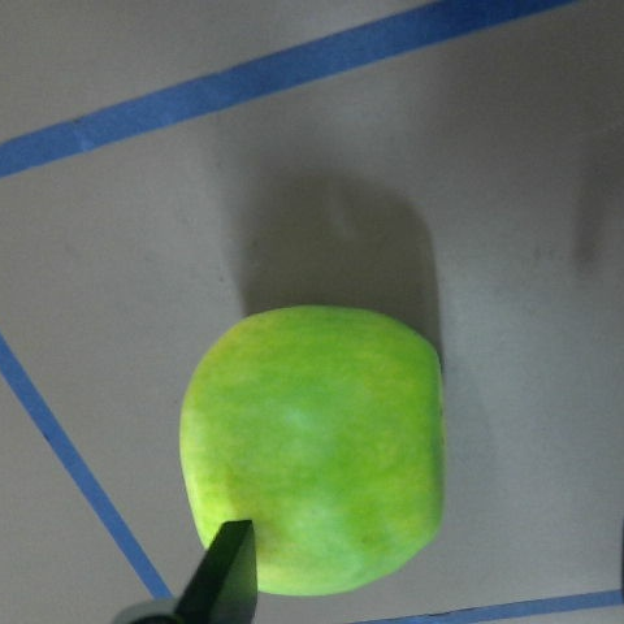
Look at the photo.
Along the gripper's own axes, the green apple at (311, 425) is offset from the fingertips by 3.3 cm left, 2.8 cm up and 0.2 cm forward.
